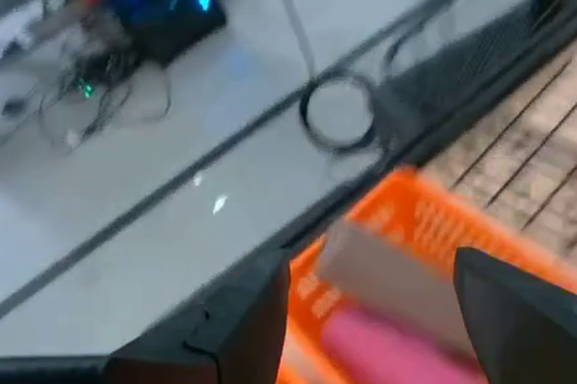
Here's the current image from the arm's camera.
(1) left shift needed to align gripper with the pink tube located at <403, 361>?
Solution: no
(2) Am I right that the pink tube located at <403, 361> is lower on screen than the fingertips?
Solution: yes
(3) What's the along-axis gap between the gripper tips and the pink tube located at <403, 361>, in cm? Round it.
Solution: 7 cm
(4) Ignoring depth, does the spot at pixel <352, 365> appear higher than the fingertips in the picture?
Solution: no
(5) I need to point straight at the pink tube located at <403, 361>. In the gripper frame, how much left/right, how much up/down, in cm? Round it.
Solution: 2 cm right, 9 cm down
